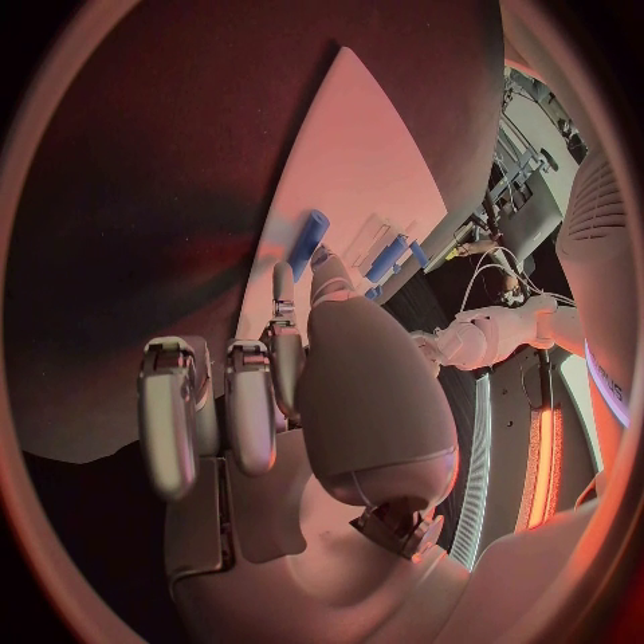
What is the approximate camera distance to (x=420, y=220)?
23.8 centimetres

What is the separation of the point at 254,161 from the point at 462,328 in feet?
1.459

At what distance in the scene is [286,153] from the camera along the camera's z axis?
76 mm

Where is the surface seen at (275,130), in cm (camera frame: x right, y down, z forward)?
(-1.9, -6.9, 6.4)

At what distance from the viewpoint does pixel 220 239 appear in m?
0.092

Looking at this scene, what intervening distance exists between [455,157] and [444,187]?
1.94 inches

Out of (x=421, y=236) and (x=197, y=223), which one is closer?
(x=197, y=223)

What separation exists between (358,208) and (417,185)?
0.086 metres

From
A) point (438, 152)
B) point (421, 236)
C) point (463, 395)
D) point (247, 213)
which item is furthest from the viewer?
point (463, 395)

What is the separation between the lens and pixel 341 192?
0.114 m

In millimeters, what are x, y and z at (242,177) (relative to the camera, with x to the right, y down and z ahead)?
(-36, -55, 73)

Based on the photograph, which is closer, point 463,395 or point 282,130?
point 282,130

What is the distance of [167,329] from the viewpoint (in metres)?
0.109

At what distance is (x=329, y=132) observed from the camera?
73 mm

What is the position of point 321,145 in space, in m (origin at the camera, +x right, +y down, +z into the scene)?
(0.002, -0.074, 0.078)

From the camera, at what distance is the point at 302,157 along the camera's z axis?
79mm

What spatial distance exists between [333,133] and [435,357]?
1.411ft

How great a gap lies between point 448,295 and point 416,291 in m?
0.605

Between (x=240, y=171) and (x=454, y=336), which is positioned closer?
(x=240, y=171)

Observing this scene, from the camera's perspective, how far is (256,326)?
0.197 m

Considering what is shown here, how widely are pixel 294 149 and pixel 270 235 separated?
4.6 centimetres

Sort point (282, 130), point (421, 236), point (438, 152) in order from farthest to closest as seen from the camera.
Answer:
1. point (421, 236)
2. point (438, 152)
3. point (282, 130)

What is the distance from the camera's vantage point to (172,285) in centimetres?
8.9
